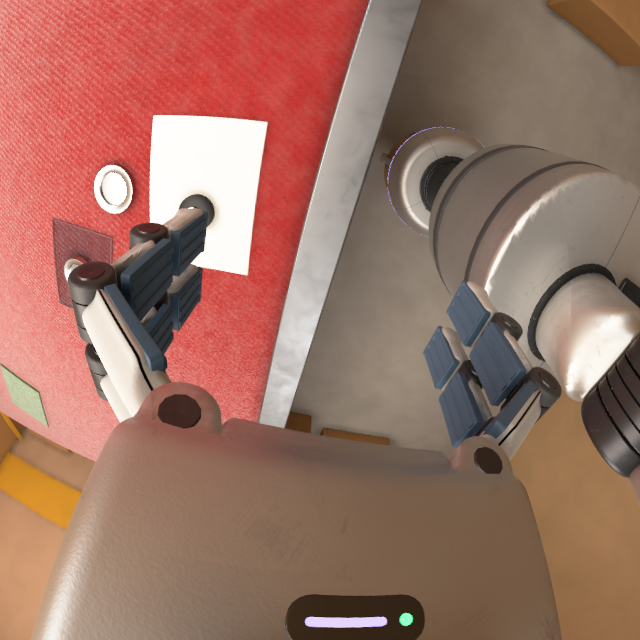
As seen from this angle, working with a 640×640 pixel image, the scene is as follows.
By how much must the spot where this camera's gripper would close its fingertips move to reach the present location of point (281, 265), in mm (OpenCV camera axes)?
(-79, -92, 468)

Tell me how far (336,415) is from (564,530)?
5.622ft

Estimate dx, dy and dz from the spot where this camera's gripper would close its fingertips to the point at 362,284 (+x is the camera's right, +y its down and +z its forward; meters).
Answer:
(0.195, -0.152, 1.338)

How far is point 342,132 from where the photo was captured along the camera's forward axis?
1.449ft

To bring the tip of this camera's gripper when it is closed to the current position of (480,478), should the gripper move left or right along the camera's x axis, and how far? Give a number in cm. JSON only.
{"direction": "right", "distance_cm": 2.7}

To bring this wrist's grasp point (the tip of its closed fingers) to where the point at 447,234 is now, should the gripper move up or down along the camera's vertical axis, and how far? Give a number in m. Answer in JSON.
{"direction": "up", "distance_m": 0.114}

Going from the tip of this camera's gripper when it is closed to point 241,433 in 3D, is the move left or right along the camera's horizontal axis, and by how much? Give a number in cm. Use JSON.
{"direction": "left", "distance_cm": 1.8}

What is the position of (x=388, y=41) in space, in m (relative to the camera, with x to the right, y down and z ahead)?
(0.104, -0.422, 0.348)

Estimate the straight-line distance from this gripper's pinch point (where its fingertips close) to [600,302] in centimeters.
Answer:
32.2

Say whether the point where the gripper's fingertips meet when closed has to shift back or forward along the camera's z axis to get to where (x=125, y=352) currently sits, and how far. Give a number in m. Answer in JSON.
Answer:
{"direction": "back", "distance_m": 0.088}

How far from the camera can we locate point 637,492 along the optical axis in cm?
15.9

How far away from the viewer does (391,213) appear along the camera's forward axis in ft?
4.203

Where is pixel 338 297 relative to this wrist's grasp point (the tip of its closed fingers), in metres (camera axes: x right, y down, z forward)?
(0.085, -0.093, 1.386)

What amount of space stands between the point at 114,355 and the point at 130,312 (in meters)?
0.011

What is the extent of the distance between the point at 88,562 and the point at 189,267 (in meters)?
0.130

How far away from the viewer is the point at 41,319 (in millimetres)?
739

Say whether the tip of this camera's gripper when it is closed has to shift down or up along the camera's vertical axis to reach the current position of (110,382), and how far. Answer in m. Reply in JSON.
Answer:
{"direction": "down", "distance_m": 0.034}

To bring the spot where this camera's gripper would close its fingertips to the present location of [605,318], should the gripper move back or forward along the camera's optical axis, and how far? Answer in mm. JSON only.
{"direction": "forward", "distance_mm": 97}

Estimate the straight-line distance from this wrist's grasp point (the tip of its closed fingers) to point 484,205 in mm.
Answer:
316

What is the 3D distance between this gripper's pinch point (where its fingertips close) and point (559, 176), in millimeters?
316
